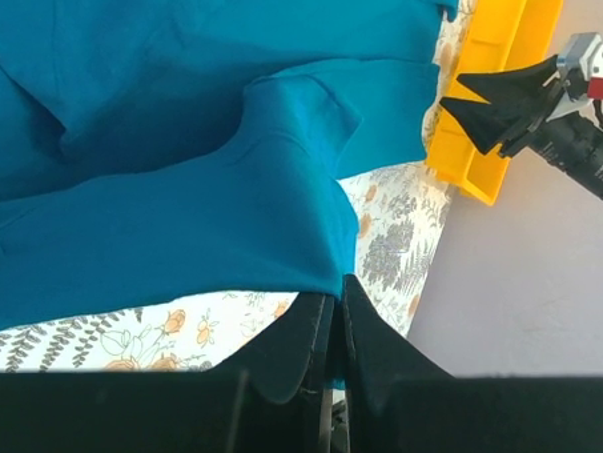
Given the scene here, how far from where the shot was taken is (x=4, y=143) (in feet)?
0.764

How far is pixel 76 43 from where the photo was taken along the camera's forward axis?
0.785 feet

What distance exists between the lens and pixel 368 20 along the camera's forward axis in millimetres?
451

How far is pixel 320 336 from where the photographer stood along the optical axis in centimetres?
9.5

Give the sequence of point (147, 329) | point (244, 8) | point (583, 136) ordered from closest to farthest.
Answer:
point (244, 8), point (147, 329), point (583, 136)

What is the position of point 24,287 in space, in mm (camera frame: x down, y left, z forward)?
(25, 112, 220)

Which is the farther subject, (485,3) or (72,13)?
(485,3)

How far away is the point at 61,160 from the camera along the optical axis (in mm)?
257

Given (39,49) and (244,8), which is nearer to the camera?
(39,49)

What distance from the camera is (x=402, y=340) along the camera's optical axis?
0.301 ft

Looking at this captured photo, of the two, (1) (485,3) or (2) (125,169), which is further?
(1) (485,3)

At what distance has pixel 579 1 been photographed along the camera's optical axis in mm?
824

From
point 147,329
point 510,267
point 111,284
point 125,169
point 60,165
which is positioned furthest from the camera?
point 510,267

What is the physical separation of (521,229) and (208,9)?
705mm

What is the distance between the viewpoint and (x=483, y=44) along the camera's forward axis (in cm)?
65.6

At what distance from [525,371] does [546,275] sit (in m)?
0.162

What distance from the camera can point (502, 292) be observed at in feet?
2.815

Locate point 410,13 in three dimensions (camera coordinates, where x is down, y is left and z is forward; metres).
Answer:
(-0.214, -0.110, 0.514)

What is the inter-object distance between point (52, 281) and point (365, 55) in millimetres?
343

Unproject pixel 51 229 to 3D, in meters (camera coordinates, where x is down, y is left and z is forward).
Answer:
(0.001, 0.108, 0.233)

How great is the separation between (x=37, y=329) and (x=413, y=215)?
536 mm

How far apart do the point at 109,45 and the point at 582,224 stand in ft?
2.557

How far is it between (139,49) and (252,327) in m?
0.263
